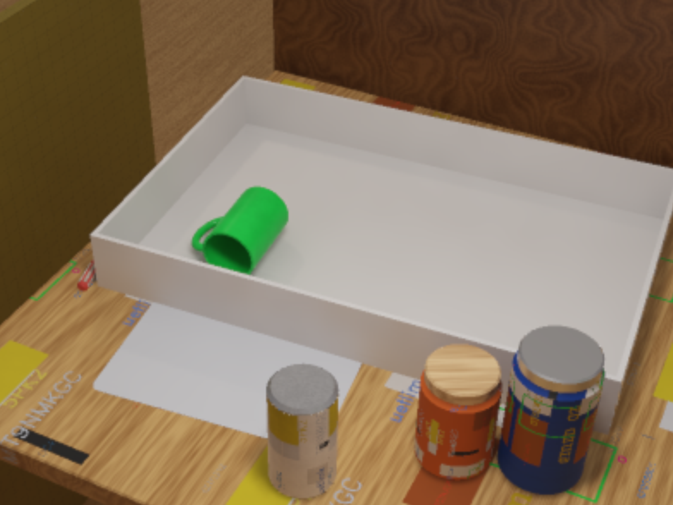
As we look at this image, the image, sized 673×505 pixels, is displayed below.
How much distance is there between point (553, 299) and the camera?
4.262 feet

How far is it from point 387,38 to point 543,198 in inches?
13.80

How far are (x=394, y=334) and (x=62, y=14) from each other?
761 mm

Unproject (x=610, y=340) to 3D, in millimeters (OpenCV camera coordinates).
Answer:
(304, 98, 1245)

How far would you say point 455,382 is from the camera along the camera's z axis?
1025 millimetres

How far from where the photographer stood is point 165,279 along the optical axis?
4.118 feet

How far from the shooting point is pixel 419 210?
1.434 meters

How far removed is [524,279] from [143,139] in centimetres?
83.2

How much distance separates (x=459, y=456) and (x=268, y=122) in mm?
676

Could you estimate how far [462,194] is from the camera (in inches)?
57.60

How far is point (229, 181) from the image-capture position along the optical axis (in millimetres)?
1478

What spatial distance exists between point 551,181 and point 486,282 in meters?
0.213

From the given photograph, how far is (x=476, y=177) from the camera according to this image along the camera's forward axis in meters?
1.495

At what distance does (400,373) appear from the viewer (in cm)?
119.9

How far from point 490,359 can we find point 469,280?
28.2 cm

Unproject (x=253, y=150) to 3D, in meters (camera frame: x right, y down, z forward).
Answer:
(-0.115, -0.141, 1.539)

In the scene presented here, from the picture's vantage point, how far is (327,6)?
1.639 m

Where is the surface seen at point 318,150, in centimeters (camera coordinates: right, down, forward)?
(-2.5, -14.1, 154.1)
